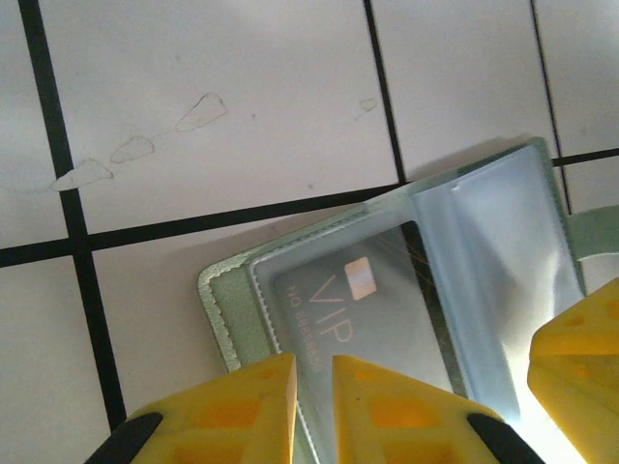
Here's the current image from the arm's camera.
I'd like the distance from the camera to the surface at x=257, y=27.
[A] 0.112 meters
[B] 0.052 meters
A

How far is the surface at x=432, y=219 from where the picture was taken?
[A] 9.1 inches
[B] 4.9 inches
B

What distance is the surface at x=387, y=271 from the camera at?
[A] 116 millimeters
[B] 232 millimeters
A

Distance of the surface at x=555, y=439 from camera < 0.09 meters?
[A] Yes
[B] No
B

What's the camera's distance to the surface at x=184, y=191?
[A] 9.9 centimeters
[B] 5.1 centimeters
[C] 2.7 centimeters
A

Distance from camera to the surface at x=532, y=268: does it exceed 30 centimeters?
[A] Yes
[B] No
B

